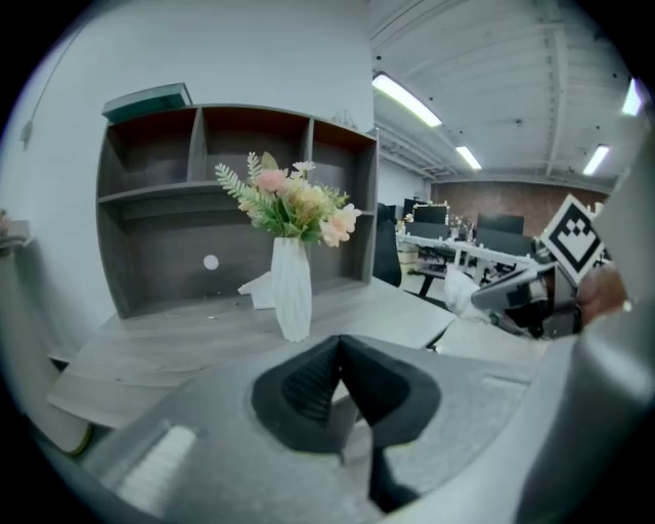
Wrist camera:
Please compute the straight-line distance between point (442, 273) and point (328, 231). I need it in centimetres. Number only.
107.1
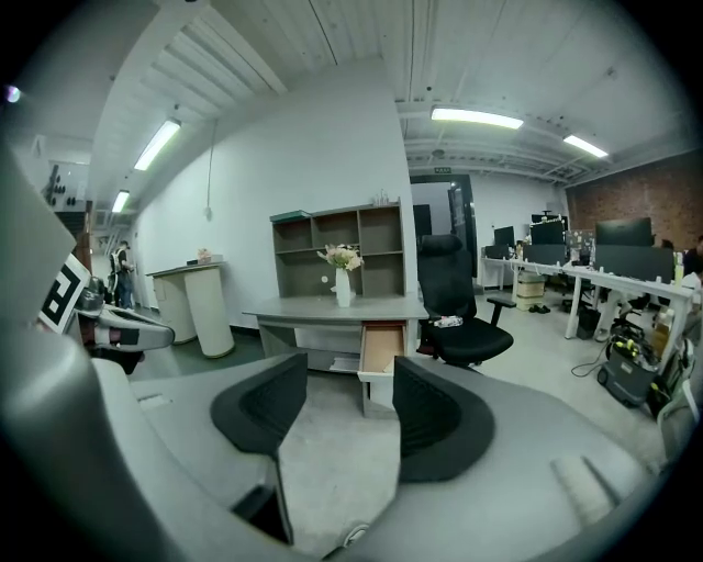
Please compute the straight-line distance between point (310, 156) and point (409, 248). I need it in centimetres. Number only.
100.1
